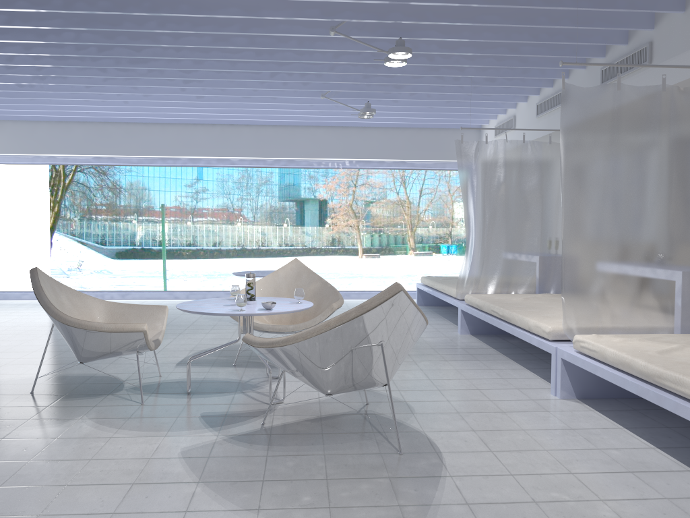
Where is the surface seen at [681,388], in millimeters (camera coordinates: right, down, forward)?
(1371, 526, 2434)

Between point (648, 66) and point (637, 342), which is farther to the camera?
point (648, 66)

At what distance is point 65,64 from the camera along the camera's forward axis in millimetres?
5385

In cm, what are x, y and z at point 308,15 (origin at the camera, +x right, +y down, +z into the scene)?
(-25, -169, 415)

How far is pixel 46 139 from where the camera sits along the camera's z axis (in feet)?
26.7

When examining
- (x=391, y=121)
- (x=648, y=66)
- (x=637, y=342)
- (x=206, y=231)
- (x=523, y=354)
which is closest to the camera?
(x=637, y=342)

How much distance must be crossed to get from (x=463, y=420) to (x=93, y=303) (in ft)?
8.11

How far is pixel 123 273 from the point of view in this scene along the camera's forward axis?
32.9 feet

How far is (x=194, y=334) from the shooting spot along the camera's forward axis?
5.66m

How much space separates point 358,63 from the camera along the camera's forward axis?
5.57m

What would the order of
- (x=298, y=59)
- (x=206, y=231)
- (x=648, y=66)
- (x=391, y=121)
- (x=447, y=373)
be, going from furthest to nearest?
1. (x=206, y=231)
2. (x=391, y=121)
3. (x=298, y=59)
4. (x=447, y=373)
5. (x=648, y=66)

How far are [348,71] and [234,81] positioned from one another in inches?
52.3

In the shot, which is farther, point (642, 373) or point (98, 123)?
point (98, 123)

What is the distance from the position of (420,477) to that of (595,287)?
5.98ft

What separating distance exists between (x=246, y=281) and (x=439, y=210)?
7.14 metres

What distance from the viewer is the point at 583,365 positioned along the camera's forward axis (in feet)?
10.6

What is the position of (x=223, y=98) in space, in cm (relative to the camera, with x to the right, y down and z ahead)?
(-140, -184, 687)

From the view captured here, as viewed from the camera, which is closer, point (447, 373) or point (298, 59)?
point (447, 373)

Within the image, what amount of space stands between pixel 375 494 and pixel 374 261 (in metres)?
8.13

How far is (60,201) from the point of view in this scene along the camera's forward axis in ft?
32.5

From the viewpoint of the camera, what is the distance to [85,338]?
3.26 m

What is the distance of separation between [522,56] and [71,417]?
4563 mm

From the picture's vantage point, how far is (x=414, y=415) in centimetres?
319
